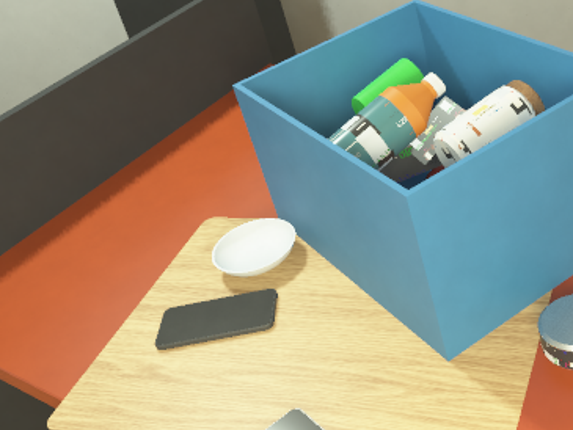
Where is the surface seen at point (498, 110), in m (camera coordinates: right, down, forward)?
(0.240, -0.117, 0.996)

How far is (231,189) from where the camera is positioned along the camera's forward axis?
1.40 m

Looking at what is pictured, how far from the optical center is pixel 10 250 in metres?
1.44

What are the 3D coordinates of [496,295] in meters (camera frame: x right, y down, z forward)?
(0.229, 0.089, 0.972)

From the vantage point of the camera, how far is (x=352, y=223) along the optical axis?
102.8 cm

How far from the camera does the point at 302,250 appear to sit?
1.22m

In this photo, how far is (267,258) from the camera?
4.003 feet

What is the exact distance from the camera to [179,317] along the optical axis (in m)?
1.16

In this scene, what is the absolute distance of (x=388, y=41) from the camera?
1.25 meters

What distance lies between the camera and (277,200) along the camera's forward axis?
1.25 meters

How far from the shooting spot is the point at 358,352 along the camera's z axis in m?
1.03

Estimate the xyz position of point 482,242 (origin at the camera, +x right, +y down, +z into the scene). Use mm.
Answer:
(205, 30, 930)
